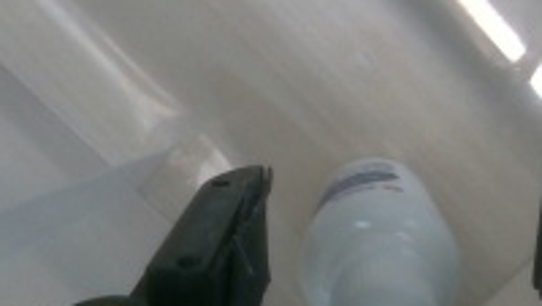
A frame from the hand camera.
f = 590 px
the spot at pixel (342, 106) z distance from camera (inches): 6.1
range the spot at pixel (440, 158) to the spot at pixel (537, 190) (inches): 1.1
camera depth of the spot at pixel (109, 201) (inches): 6.6
